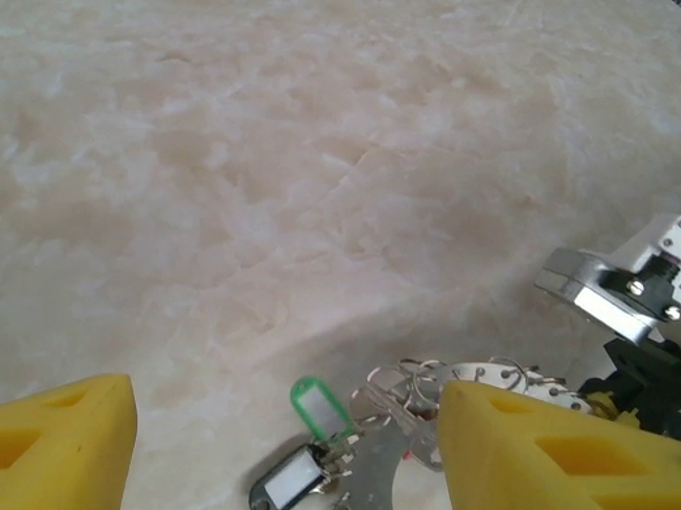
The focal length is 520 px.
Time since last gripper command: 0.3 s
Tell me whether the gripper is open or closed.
The gripper is open.

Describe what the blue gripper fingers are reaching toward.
The gripper fingers are yellow, not blue, and they are near a bunch of tags and metal rings.

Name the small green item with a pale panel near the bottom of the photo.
A key tag

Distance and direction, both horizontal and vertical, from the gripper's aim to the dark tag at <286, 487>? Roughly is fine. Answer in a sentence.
Slide 0 mm left and 176 mm down.

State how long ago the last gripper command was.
0.3 seconds

